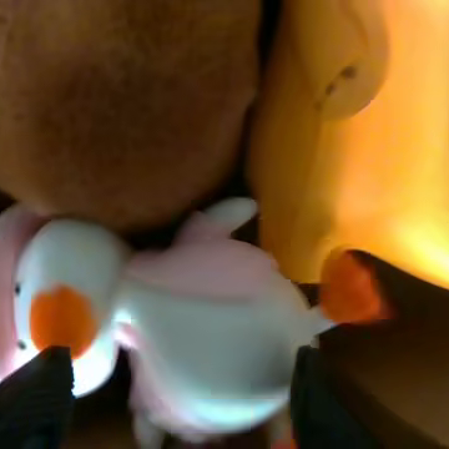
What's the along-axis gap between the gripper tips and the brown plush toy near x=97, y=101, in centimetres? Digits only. 1.7
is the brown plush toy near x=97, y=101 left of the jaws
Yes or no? yes
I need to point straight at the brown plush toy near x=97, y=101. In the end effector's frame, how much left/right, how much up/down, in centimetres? 1.5 left, 5.8 up
